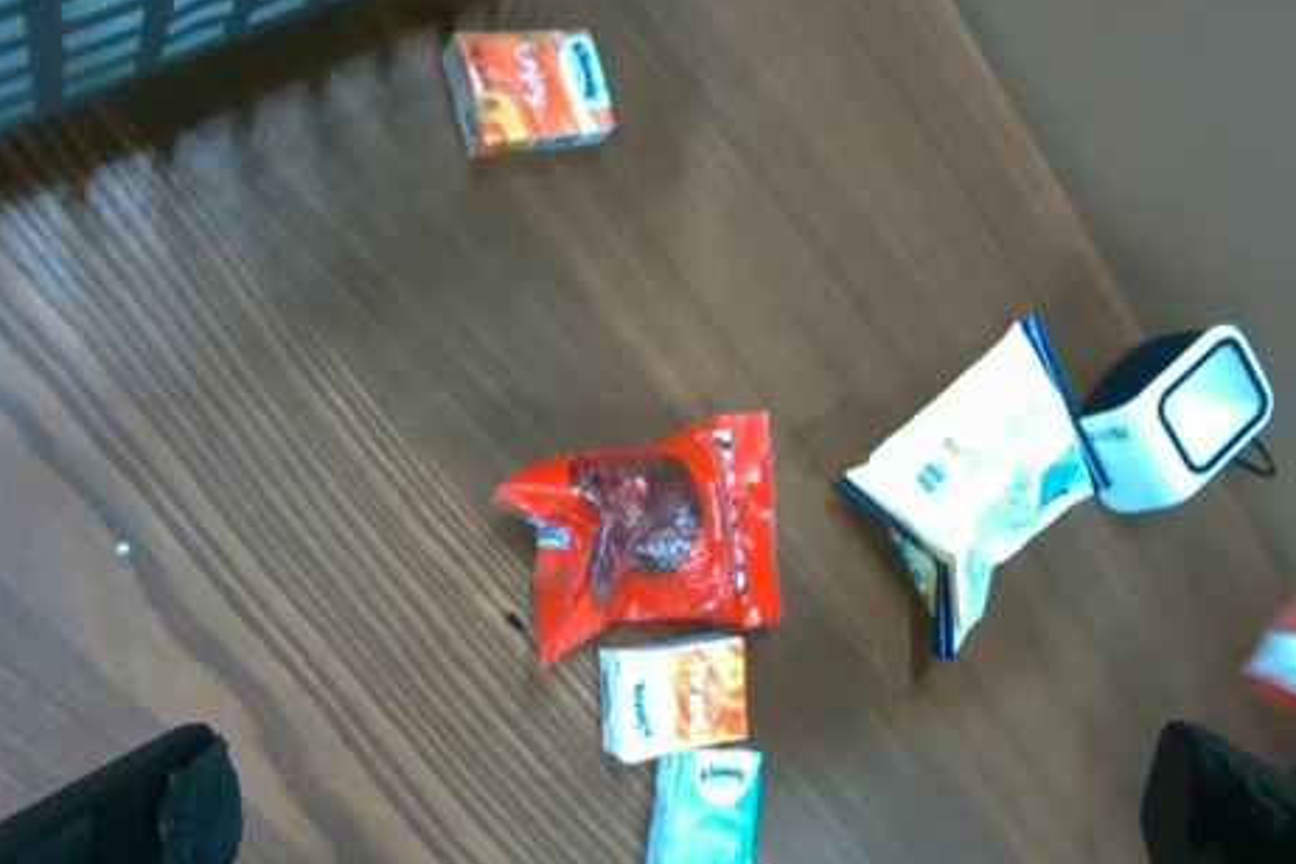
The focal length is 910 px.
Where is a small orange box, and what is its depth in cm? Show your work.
Location: (525, 74)
Endpoints: (455, 96), (603, 82)
Size in the image = √((603 - 455)² + (96 - 82)²) = 149 px
Actual size ≈ 7.4 cm
Depth = focal length · actual size / size in the image = 910 · 7.4 / 149 = 45.2 cm
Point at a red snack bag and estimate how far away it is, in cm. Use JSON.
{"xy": [655, 514], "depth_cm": 42.6}
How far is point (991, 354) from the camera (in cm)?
60.8
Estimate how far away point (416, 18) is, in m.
0.438
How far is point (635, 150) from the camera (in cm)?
49.5
